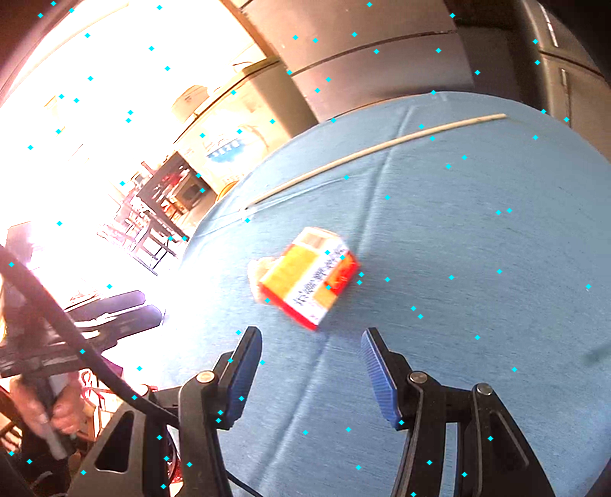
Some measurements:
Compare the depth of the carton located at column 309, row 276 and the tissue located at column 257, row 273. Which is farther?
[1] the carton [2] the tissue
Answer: [2]
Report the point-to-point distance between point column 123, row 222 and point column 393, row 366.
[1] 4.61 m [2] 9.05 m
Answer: [1]
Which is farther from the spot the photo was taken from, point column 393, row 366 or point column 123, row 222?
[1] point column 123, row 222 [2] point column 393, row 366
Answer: [1]
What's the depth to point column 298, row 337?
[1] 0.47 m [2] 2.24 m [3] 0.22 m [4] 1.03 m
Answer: [3]
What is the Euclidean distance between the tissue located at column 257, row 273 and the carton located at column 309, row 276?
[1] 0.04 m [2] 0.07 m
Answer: [2]
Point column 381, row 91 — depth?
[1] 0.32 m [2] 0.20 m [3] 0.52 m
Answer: [3]
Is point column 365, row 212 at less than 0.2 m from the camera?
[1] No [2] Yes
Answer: [1]
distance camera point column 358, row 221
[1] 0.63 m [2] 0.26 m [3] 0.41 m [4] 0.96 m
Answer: [2]
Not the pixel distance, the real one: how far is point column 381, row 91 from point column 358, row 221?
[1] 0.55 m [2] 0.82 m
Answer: [1]
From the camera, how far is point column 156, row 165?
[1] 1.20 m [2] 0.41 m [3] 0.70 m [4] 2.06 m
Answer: [4]
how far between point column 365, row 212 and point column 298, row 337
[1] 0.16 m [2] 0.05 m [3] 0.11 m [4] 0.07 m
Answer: [1]
